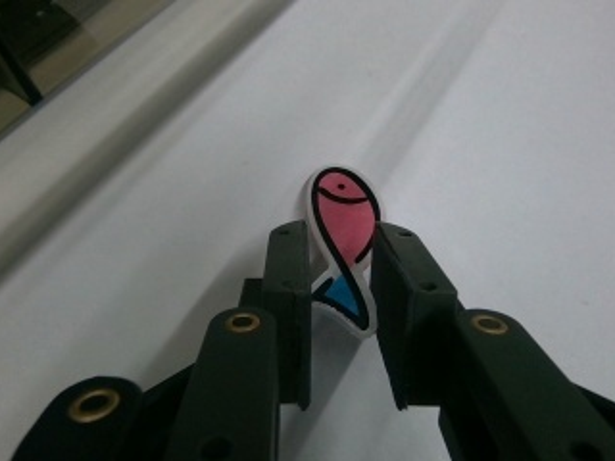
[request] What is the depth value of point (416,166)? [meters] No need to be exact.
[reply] 0.14
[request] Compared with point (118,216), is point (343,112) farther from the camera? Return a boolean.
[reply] true
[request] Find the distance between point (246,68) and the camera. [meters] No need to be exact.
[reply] 0.15
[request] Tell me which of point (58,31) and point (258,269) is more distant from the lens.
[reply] point (58,31)
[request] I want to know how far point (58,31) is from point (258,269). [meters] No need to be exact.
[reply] 0.11
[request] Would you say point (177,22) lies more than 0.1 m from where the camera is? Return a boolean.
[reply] true
